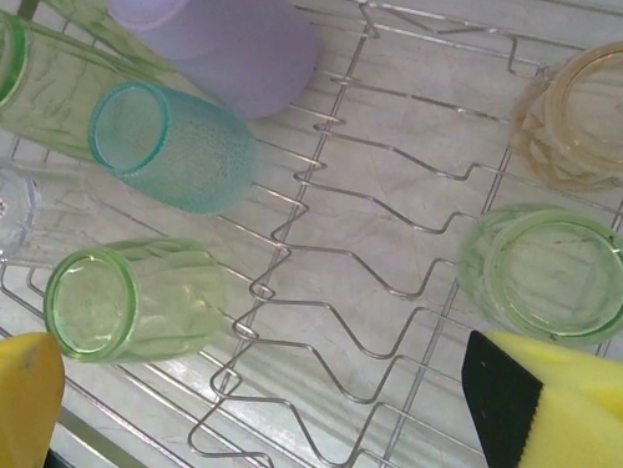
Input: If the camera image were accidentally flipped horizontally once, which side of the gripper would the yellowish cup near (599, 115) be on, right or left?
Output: left
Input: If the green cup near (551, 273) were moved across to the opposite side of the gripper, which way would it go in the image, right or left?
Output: left
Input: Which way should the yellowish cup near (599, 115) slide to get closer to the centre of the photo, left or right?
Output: left
